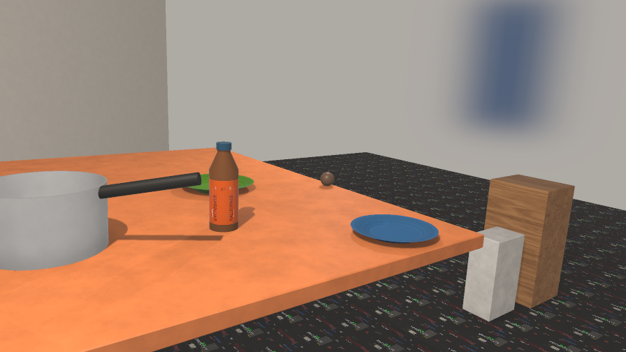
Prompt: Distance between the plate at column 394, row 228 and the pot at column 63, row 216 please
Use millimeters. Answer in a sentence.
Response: The distance of the plate at column 394, row 228 from the pot at column 63, row 216 is about 614mm.

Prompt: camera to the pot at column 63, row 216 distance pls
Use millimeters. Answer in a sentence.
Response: The distance from the camera to the pot at column 63, row 216 comes out to 731mm.

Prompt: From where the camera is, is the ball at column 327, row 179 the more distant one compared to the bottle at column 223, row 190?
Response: Yes.

